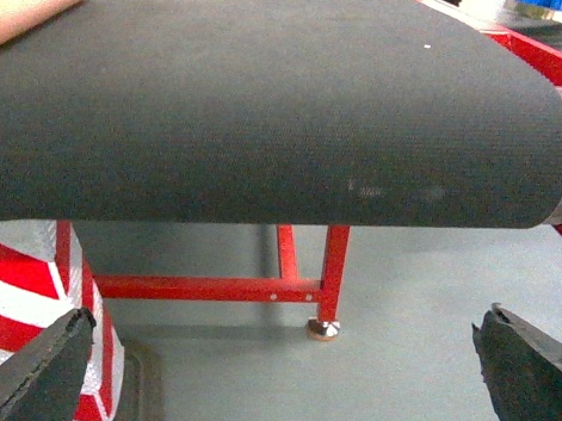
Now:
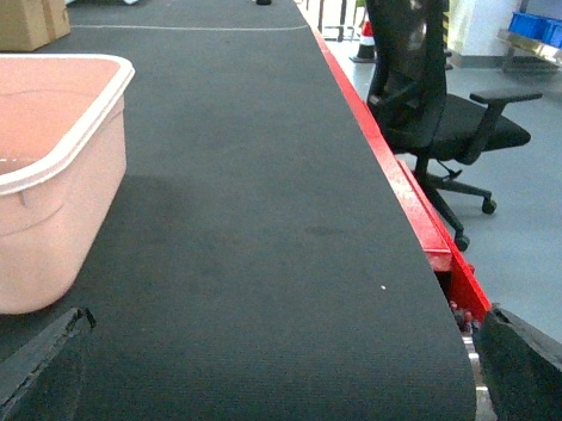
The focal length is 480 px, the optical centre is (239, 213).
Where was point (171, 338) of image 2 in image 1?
[142, 75]
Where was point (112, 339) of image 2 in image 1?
[60, 75]
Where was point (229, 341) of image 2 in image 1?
[222, 78]
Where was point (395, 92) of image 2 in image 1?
hidden
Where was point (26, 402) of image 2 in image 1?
on the gripper
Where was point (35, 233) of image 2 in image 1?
out of view
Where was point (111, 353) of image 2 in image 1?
[57, 87]
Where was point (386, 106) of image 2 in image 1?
hidden
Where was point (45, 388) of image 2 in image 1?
on the gripper
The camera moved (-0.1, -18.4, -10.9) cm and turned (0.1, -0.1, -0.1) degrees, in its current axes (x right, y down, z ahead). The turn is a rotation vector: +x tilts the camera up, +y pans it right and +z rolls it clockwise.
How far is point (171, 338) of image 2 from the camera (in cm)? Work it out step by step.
Same point in image 1: (142, 75)
Lens distortion: small
Corrected for the turn = (142, 75) rotated by (-0.1, 0.1, 0.1) degrees = (143, 76)
Disparity in y = 76 - 338 = -262 px
Pixels from centre = 76 - 213 = -137 px
Depth = (focal length · move down - pixels from centre · move ahead) / disparity = (480 · (-18.4) - (-137) · (-10.9)) / (-262) = (-8832 - 1493.3) / (-262) = -10325.3 / (-262) = 39.4 cm
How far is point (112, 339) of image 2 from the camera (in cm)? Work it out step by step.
Same point in image 1: (60, 75)
Lens distortion: small
Corrected for the turn = (60, 75) rotated by (-0.1, 0.1, 0.1) degrees = (61, 76)
Disparity in y = 76 - 339 = -263 px
Pixels from centre = 76 - 213 = -137 px
Depth = (focal length · move down - pixels from centre · move ahead) / disparity = (480 · (-18.4) - (-137) · (-10.9)) / (-263) = (-8832 - 1493.3) / (-263) = -10325.3 / (-263) = 39.3 cm
